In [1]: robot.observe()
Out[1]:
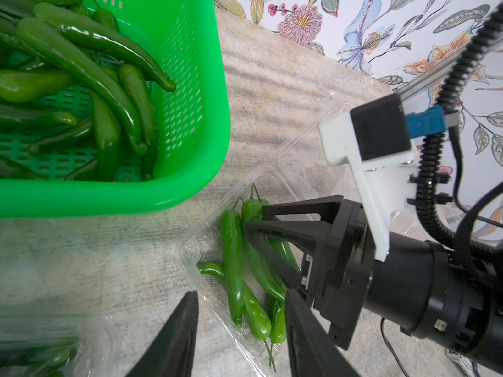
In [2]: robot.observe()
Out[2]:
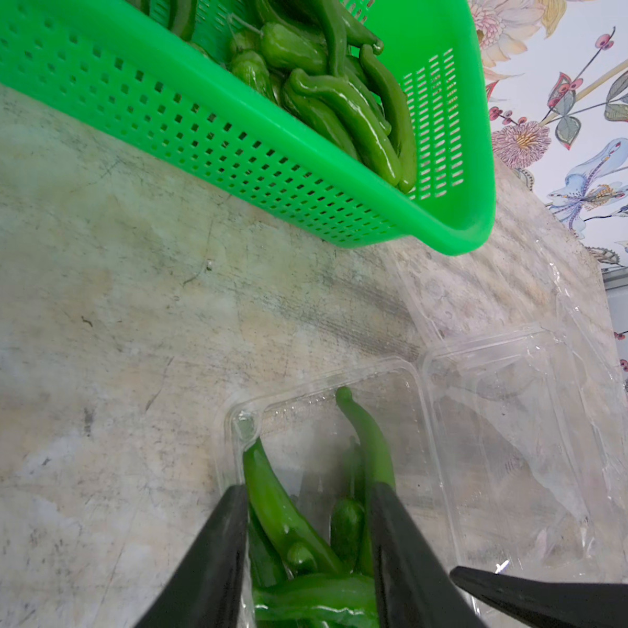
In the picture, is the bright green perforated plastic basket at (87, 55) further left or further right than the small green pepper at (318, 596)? left
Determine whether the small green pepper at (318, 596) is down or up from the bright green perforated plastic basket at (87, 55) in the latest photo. down
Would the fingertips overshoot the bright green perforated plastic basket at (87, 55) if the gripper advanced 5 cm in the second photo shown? No
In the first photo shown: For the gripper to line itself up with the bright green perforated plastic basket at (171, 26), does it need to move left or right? left
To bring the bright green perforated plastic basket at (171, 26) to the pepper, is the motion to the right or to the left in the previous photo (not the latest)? left
